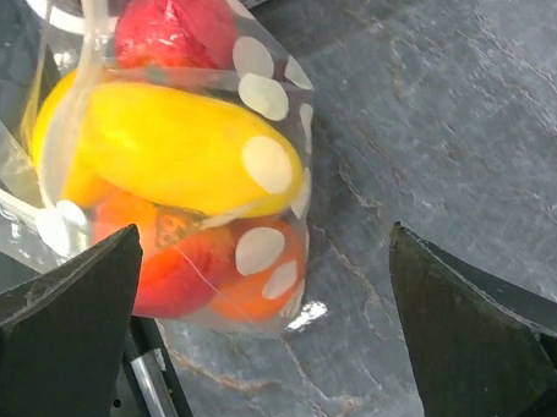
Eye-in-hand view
Please tell me the depth of the spot at (427, 140) as seen from the camera. Answer in inches. Just the number.
Answer:
13.5
Please tell me the depth of the spot at (480, 39) as seen from the camera. Answer in inches. Just the number.
Answer:
13.4
Please tell me the depth of the spot at (420, 11) as seen from the camera. Answer in inches. Just the number.
Answer:
13.7
Please tell me the depth of the spot at (448, 16) as seen from the camera. Answer in inches. Just the number.
Answer:
13.6
Please tell me the depth of the spot at (403, 4) as seen from the camera. Answer in inches. Just the number.
Answer:
13.8
Please tell me the depth of the spot at (387, 95) as seen from the camera. Answer in inches. Just the number.
Answer:
13.7
does the spot at (119, 175) sit further than 5 inches away from the lens
Answer yes or no.
Answer:
yes
For the log: distance between the spot at (387, 95) and the spot at (427, 140), in inches? Just the number.
Answer:
1.7
